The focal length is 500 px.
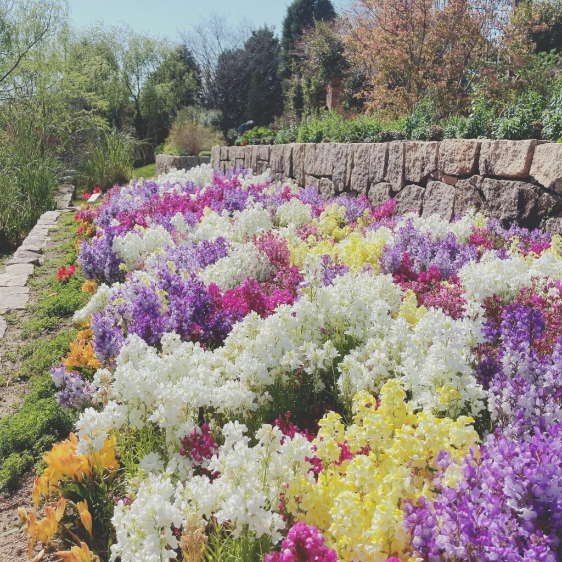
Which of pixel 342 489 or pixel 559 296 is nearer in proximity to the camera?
pixel 342 489

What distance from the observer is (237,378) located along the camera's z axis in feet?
9.10

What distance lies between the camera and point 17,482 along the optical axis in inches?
110

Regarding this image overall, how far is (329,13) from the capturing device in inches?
1032

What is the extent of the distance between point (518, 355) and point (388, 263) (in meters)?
2.06

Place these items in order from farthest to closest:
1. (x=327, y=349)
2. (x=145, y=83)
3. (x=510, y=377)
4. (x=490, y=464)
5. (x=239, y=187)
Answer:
(x=145, y=83) > (x=239, y=187) > (x=327, y=349) > (x=510, y=377) > (x=490, y=464)

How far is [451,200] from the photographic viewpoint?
5742 millimetres

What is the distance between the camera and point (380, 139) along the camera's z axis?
289 inches

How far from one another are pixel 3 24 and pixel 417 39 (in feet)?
41.8

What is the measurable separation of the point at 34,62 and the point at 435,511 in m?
18.7

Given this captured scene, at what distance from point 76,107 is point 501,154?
18.3 metres

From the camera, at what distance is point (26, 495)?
2.70m

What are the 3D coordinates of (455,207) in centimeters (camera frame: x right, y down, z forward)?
(200, -84, 570)

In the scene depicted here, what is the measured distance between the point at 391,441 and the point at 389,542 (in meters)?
0.42

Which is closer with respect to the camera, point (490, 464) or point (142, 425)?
point (490, 464)

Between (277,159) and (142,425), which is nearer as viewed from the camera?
(142,425)

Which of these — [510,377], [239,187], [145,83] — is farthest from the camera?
[145,83]

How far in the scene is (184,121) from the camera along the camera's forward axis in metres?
22.8

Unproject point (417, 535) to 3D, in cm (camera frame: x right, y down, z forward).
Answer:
(43, 80, 156)

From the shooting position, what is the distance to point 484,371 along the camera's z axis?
244cm

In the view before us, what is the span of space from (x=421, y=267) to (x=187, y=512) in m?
3.19

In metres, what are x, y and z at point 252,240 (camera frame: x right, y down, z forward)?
(-0.29, -0.41, 5.01)

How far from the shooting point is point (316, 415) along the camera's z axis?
2.78 m
